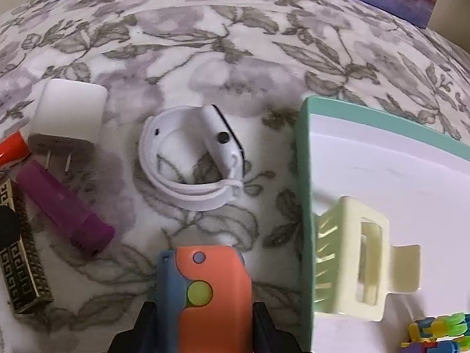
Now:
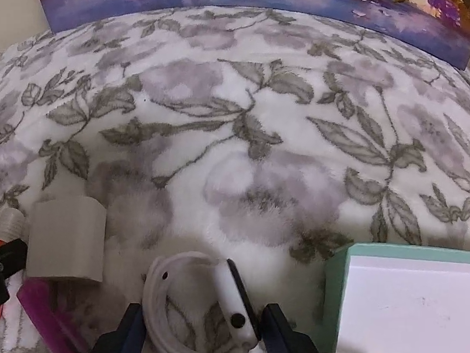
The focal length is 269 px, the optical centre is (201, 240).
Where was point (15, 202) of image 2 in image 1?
[19, 114]
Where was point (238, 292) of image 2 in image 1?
[222, 121]
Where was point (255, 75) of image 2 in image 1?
[229, 14]
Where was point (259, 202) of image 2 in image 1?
[235, 89]
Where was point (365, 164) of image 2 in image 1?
[322, 72]
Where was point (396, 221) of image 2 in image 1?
hidden
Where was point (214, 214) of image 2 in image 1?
[199, 97]
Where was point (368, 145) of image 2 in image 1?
[325, 61]
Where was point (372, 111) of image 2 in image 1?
[329, 42]
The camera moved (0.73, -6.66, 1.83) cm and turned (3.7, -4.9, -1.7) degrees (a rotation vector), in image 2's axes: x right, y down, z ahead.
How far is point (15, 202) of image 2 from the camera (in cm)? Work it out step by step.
Same point in image 1: (19, 114)
Lens distortion: too large to triangulate
Depth ≈ 16.1 cm
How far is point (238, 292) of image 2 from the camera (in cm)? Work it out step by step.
Same point in image 1: (222, 121)
Lens distortion: too large to triangulate
Depth ≈ 9.8 cm
